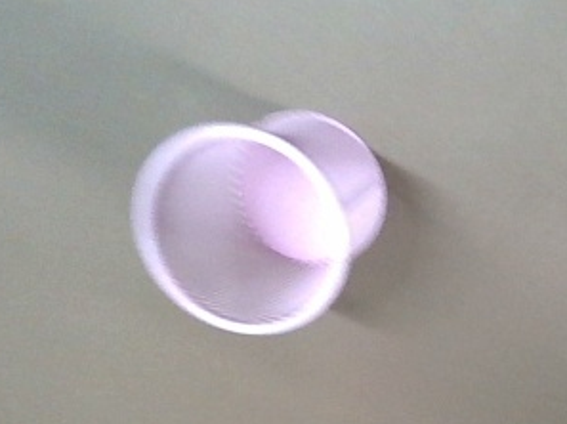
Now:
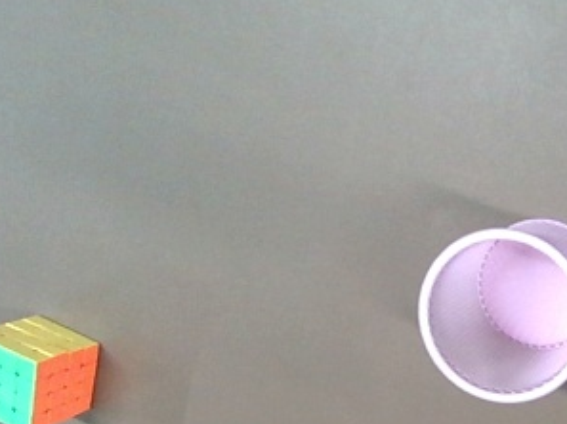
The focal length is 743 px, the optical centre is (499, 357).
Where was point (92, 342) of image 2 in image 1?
out of view
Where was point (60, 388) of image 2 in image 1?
out of view
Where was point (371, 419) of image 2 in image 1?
[113, 338]
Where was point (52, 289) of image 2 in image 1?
out of view
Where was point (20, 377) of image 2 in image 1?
out of view
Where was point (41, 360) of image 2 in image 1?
out of view
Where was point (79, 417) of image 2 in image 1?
out of view
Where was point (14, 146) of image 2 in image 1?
out of view
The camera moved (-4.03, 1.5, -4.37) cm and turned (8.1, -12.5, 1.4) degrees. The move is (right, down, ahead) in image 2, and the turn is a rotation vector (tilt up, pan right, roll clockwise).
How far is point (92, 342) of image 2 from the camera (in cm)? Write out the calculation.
Match in image 1: out of view, so can't triangulate
Depth by eye: about 56.3 cm
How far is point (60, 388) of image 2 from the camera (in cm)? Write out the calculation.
Match in image 1: out of view, so can't triangulate
Depth by eye: about 54.2 cm
